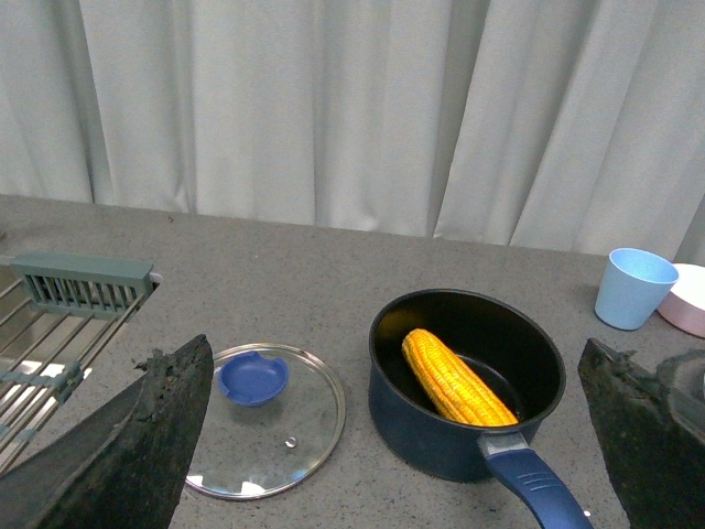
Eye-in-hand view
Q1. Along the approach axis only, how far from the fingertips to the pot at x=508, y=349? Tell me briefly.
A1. Looking down the gripper's axis, the fingertips are behind the pot at x=508, y=349 by 26.7 centimeters.

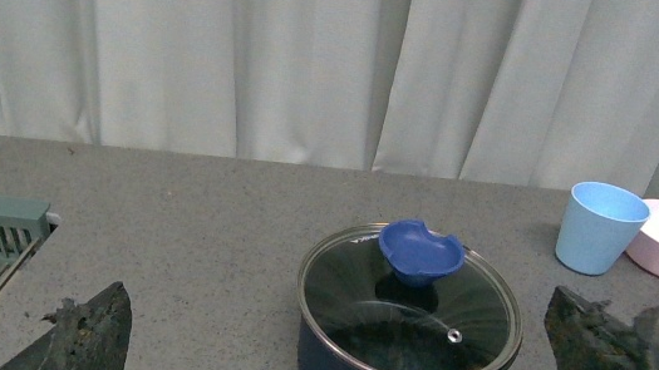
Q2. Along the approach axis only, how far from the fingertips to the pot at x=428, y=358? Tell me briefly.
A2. Looking down the gripper's axis, the fingertips are behind the pot at x=428, y=358 by 16.1 centimeters.

